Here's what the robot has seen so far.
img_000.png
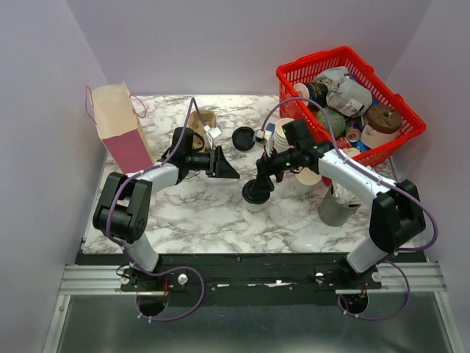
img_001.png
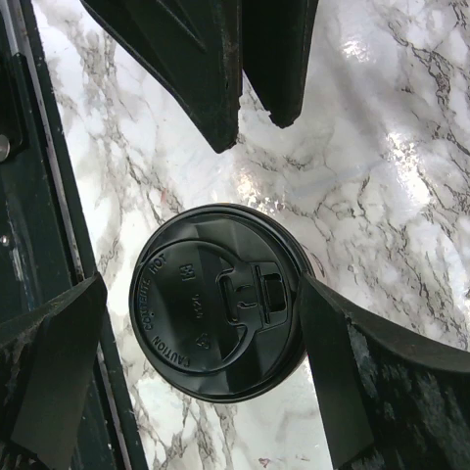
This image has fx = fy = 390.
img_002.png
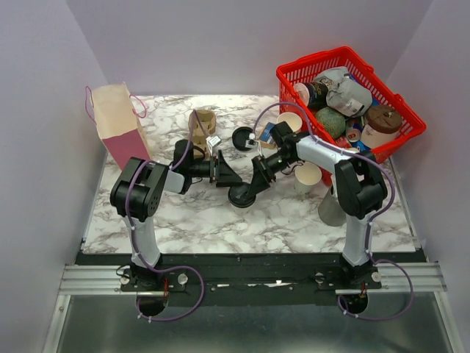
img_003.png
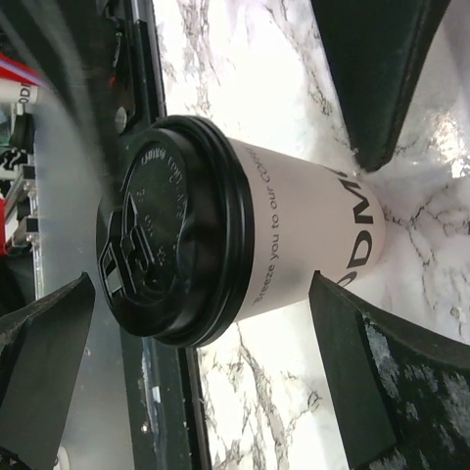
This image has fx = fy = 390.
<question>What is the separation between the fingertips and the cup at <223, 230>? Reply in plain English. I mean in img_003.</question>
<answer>0.037 m in a straight line.</answer>
